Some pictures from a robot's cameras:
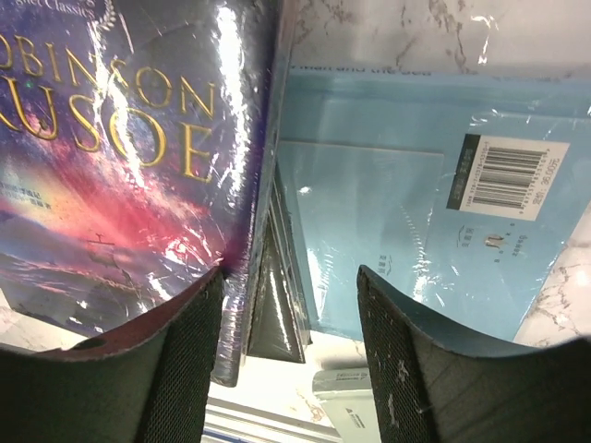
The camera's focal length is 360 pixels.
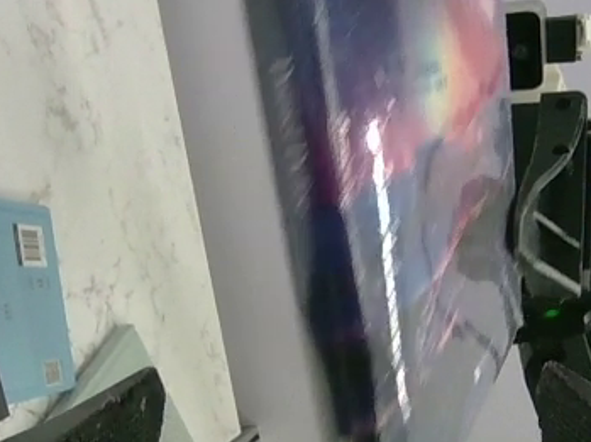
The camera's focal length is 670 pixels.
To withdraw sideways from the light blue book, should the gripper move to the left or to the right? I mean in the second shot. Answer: Right
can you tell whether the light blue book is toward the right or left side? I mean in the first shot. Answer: Right
